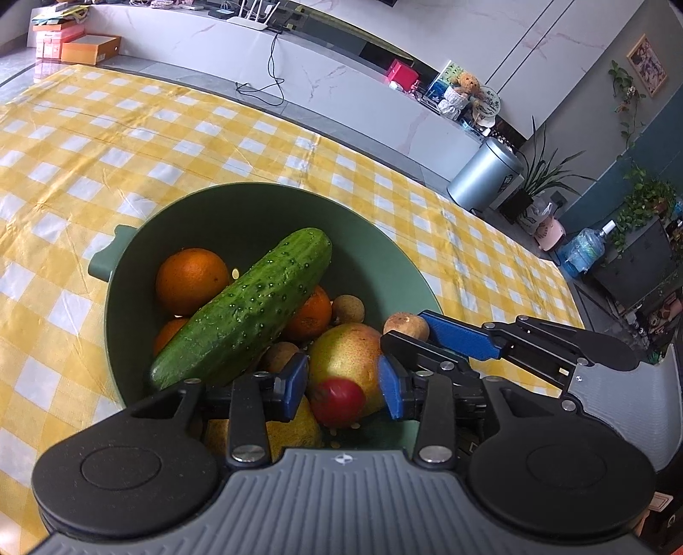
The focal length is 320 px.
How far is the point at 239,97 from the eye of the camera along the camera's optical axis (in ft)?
4.085

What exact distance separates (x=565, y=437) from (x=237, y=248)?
22.0 cm

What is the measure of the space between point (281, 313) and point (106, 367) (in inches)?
4.91

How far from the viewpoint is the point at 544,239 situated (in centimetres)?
196.8

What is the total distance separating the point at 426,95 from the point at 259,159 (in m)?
1.611

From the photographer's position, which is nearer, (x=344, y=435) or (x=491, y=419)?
(x=491, y=419)

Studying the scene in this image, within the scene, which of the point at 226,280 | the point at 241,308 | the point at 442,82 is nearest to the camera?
the point at 241,308

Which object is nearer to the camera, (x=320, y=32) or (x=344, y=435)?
(x=344, y=435)

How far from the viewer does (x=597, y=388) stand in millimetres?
114

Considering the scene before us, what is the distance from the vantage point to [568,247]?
6.921 ft

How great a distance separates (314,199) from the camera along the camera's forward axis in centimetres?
21.7

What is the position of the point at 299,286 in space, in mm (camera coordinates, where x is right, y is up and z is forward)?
(-25, 0, 179)

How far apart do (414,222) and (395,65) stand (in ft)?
5.010

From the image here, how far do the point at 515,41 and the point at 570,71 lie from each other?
438mm

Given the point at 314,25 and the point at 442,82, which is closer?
the point at 314,25

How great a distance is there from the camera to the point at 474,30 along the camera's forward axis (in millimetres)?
1216

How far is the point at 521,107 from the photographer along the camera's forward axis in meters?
1.543

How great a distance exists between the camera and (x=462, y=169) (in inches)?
62.18

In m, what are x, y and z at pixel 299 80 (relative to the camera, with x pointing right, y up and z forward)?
(-0.212, 1.009, 1.329)

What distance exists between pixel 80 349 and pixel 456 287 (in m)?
0.393

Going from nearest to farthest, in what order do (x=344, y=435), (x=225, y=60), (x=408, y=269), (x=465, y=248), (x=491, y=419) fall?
(x=491, y=419) < (x=344, y=435) < (x=408, y=269) < (x=465, y=248) < (x=225, y=60)

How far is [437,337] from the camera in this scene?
0.640 feet

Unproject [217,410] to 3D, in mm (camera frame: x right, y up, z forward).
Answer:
(-40, -40, 90)
